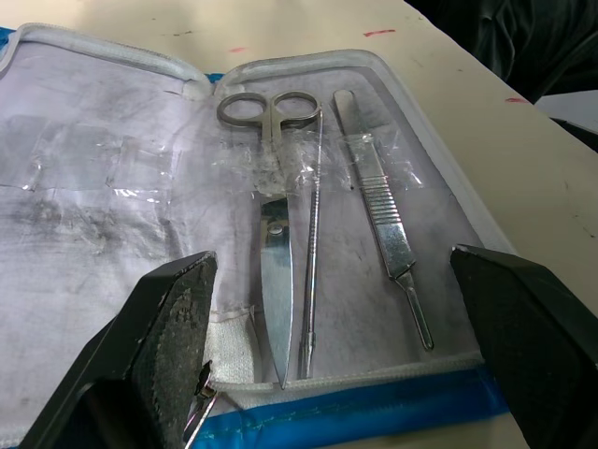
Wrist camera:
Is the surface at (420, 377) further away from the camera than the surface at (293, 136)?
no
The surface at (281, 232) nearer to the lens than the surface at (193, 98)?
yes
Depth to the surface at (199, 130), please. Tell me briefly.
The surface at (199, 130) has a depth from the camera of 145 mm.
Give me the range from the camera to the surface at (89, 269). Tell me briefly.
The depth of the surface at (89, 269) is 97 mm.
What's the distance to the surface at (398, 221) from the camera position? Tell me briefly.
From where the picture was taken, the surface at (398, 221) is about 114 mm away.
